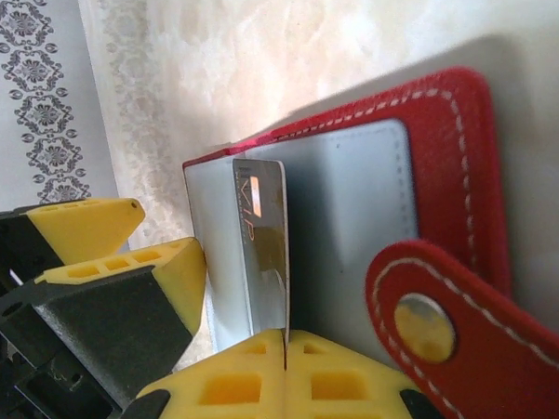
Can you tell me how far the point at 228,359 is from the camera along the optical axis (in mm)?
75

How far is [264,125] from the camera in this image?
0.369 ft

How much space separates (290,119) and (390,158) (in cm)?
4.1

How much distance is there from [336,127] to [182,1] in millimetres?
111

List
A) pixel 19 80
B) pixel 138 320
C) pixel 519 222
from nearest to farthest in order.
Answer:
pixel 519 222 → pixel 138 320 → pixel 19 80

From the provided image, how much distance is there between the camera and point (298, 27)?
8.8cm

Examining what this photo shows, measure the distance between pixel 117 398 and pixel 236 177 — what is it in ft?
0.292

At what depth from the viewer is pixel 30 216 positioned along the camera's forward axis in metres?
0.208

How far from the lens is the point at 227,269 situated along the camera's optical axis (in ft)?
0.496

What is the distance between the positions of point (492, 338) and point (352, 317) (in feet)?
0.130

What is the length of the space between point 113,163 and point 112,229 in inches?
12.17

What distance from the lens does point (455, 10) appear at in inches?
2.13

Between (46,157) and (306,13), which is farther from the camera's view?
(46,157)

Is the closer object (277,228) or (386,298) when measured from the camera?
(386,298)

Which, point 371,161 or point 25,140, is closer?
point 371,161

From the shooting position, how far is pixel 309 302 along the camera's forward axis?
0.100 meters

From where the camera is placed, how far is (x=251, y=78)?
113mm

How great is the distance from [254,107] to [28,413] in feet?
0.452

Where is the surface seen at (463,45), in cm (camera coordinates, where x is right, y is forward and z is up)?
(2.8, 5.4, 2.5)

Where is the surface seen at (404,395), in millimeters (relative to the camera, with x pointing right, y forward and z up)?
(21, 61, -31)

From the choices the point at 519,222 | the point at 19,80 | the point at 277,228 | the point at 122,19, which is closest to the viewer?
the point at 519,222

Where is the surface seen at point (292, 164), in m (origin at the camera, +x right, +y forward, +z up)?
(0.003, 0.097, 0.012)

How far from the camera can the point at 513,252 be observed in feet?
0.178
